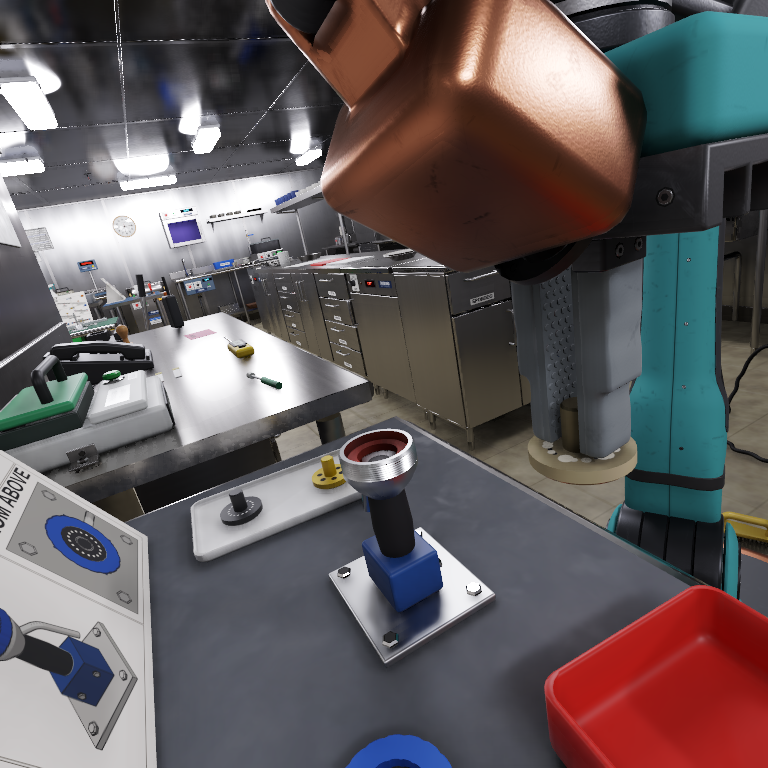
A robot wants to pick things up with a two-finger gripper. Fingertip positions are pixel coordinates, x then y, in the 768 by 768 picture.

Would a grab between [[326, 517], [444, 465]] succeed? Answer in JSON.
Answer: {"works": true}

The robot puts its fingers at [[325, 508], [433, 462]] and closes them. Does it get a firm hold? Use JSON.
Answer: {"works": true}

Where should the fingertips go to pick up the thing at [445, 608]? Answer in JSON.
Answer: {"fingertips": [[335, 507], [428, 465]]}

